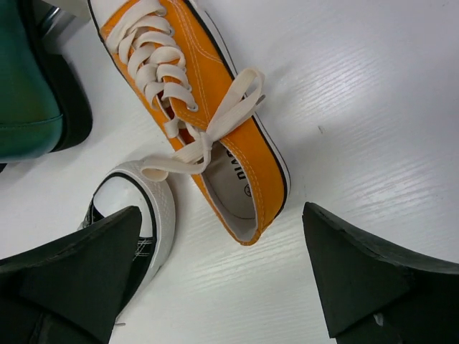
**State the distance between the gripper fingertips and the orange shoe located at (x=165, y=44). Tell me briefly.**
The fingertips are 0.131 meters from the orange shoe located at (x=165, y=44).

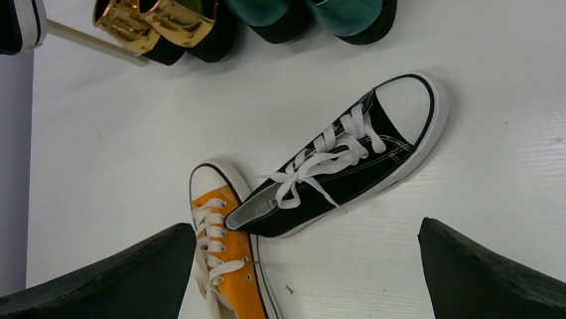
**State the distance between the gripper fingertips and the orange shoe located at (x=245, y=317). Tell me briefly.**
The fingertips are 0.307 meters from the orange shoe located at (x=245, y=317).

